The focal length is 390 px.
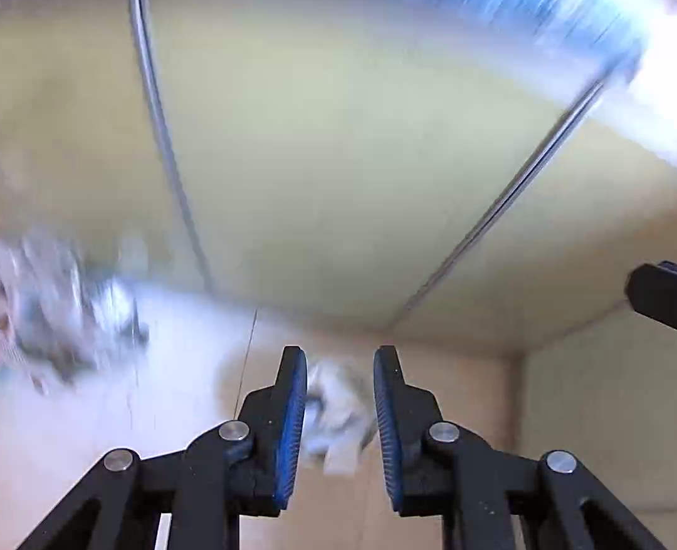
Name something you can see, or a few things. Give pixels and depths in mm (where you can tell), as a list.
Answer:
- crumpled white paper scrap (339,416)
- pale tiled floor (60,453): 571 mm
- yellow-green panelled wall (343,140): 319 mm

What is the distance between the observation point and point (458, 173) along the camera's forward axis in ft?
1.100

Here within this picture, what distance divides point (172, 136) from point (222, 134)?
2.22 inches

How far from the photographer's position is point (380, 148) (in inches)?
12.69

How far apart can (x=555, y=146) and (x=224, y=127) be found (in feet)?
0.955

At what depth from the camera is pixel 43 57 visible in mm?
233

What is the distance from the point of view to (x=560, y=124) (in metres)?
0.254

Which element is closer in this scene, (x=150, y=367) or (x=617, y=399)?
(x=617, y=399)

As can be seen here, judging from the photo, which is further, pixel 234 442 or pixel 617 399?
pixel 617 399

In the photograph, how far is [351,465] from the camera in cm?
68.7

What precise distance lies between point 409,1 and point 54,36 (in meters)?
0.291

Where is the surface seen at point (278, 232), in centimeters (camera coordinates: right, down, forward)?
(-7.6, -5.3, 48.3)

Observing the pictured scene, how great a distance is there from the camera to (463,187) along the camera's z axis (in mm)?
352

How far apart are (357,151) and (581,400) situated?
1.853 ft

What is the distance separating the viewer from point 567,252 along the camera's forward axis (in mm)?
411

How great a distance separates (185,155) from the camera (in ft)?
1.185

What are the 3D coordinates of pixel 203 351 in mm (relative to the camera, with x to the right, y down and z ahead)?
(-271, 155, 733)

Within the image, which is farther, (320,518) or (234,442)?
(320,518)
